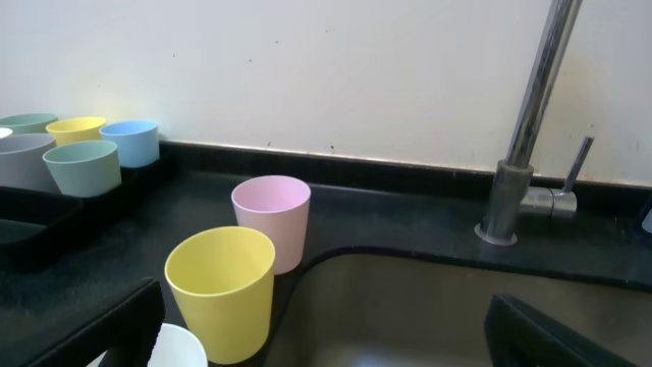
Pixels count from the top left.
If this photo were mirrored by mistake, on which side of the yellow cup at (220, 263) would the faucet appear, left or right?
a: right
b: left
b: left
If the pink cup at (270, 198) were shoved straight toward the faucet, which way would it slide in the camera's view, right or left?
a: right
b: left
a: right
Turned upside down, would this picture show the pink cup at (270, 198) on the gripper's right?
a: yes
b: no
a: yes
